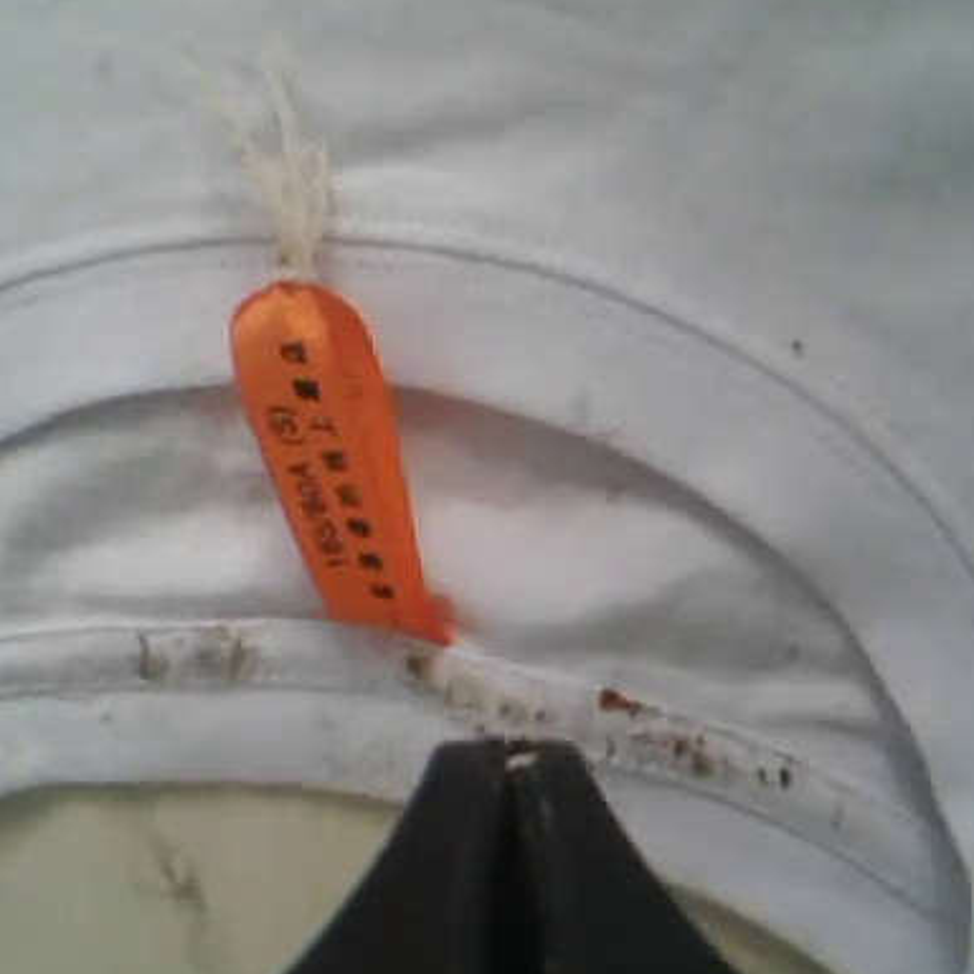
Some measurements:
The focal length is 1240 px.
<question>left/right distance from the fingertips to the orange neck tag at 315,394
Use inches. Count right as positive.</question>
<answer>-1</answer>
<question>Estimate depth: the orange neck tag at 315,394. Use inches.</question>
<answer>6</answer>
